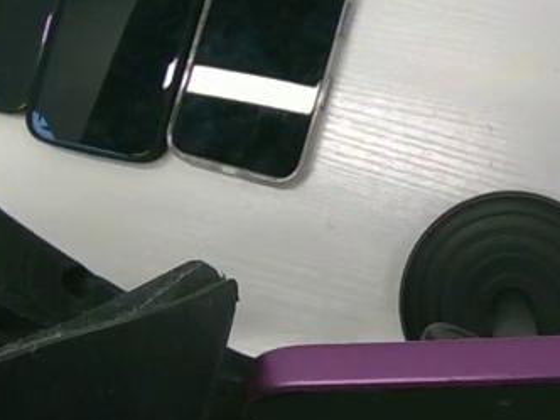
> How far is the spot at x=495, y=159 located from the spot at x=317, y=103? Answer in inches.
3.9 inches
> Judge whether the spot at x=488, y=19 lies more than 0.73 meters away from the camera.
no
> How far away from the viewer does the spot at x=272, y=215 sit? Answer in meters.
0.397 meters
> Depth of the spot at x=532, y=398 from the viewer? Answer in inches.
4.2 inches
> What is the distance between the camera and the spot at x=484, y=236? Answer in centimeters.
35.8 centimeters
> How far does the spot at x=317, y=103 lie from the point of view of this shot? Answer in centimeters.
38.8 centimeters
